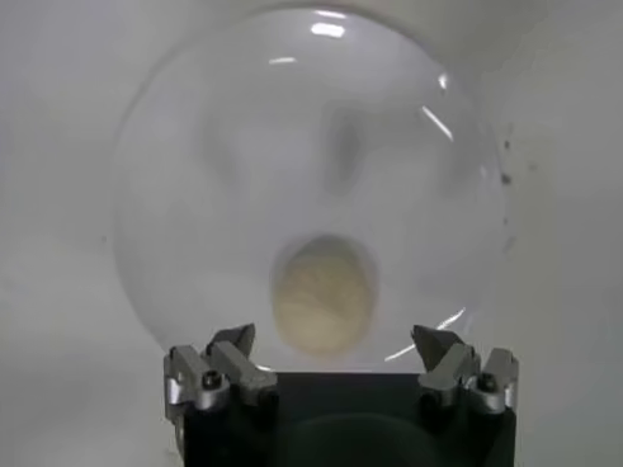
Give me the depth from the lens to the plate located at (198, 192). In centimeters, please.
33.0 centimeters
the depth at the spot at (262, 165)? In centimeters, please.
33.6 centimeters
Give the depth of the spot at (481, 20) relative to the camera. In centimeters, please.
35.6 centimeters
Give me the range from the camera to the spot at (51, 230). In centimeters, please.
32.3 centimeters
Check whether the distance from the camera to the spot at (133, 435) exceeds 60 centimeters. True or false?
false
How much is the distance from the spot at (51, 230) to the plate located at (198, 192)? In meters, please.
0.117 meters
